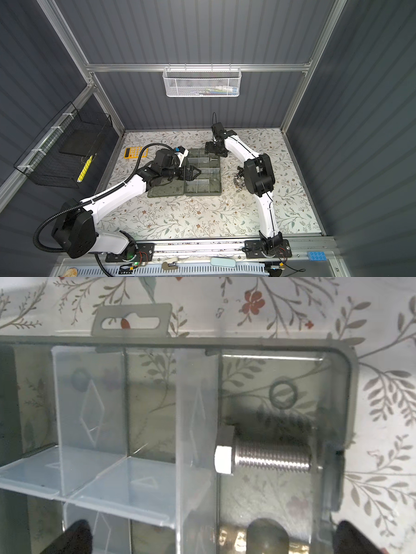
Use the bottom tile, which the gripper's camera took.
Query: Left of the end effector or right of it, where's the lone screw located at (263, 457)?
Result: right
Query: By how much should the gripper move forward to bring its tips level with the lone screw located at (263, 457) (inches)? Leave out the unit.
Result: 2.0
